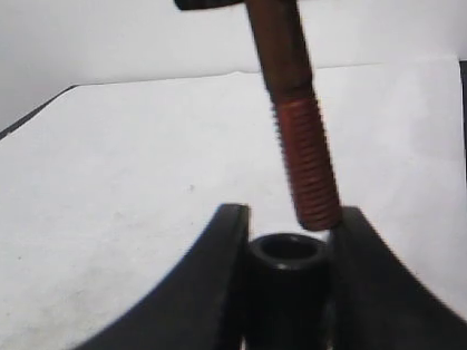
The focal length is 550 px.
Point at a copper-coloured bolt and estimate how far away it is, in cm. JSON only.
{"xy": [276, 45], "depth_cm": 10.1}
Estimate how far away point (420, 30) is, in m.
0.728
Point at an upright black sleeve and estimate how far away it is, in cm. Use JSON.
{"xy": [288, 295], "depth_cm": 10.1}
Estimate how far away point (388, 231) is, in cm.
42.6
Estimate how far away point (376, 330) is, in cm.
7.4
